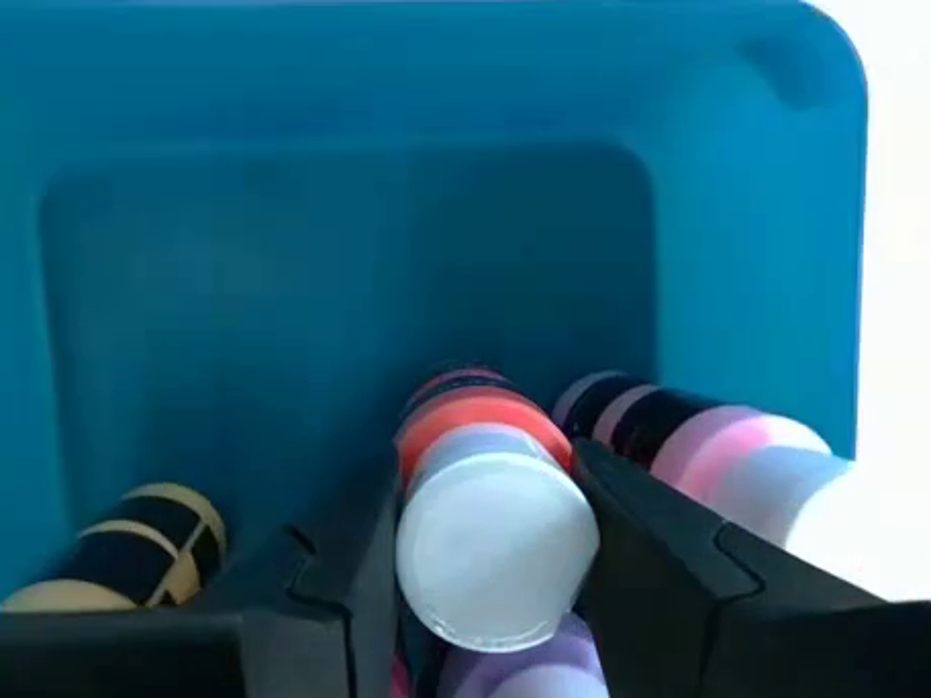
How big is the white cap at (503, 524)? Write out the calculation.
Real size ≈ 2.6 cm
Edges: (446, 640), (537, 459)
Apparent size = √((537 - 446)² + (640 - 459)²) = 203 px
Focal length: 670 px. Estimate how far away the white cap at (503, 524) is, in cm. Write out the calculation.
Depth = focal length · real size / apparent size = 670 · 2.6 / 203 = 8.6 cm
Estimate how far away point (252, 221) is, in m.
0.174
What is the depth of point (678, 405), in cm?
13.7
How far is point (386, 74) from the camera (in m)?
0.133
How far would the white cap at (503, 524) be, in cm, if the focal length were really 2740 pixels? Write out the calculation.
Depth = focal length · real size / apparent size = 2740 · 2.6 / 203 = 35.1 cm
